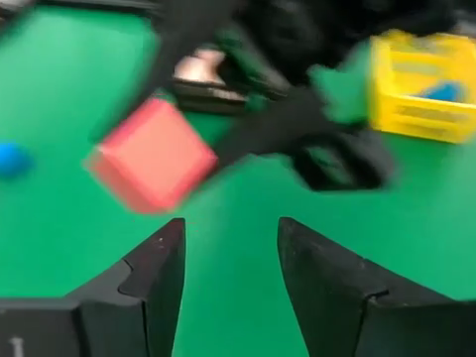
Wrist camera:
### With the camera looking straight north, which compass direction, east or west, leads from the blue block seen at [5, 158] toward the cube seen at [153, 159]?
east

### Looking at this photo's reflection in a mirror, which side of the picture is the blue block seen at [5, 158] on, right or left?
right

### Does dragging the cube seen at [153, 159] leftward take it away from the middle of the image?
yes

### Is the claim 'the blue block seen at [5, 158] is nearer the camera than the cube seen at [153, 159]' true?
no

